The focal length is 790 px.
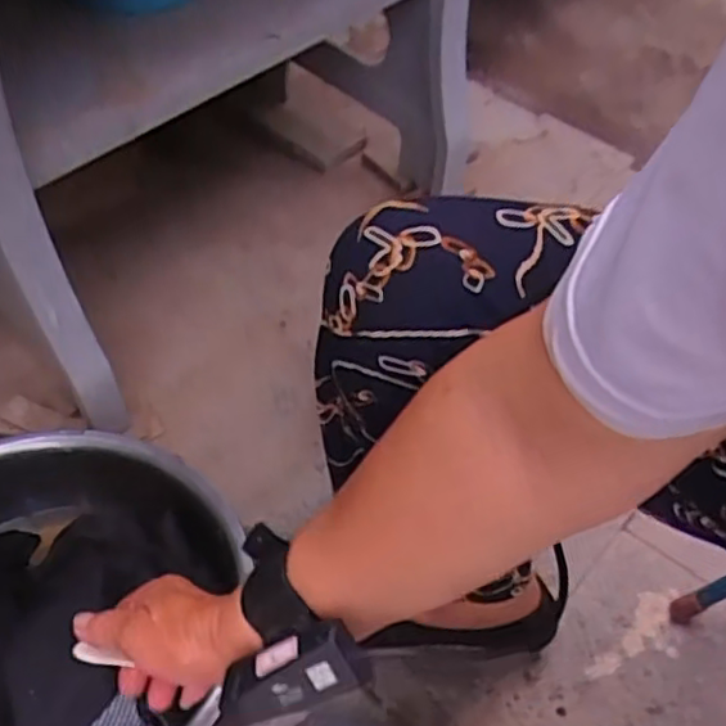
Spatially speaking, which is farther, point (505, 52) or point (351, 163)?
point (505, 52)

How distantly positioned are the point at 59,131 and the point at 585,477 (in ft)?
1.723

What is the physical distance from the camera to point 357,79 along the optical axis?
0.969m

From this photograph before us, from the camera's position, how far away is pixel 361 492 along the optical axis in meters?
0.364

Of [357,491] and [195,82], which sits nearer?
[357,491]

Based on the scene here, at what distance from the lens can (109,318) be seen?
0.877 meters

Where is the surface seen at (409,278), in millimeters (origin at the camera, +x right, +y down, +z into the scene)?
(22, -39, 389)

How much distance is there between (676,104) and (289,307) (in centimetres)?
74.8

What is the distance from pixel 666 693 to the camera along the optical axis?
2.287 feet

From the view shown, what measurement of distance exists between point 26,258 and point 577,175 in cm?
76.5

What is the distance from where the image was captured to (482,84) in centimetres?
122.3

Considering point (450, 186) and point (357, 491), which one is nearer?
point (357, 491)

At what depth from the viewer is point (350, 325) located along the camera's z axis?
0.403 metres

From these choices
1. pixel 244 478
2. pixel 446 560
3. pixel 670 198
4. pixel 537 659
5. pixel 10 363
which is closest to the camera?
pixel 670 198

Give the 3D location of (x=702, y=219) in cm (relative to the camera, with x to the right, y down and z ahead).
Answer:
(9.4, -3.9, 23.0)

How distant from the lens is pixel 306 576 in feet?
1.232

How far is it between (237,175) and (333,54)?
19.9 centimetres

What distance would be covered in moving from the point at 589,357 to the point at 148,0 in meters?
0.604

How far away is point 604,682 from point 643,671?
40 millimetres

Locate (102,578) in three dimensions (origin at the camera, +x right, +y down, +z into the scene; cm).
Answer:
(-19.8, 16.4, 58.4)

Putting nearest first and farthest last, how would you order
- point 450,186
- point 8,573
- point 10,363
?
point 8,573, point 10,363, point 450,186

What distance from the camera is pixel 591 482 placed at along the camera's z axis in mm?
312

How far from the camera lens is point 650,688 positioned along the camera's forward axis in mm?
699
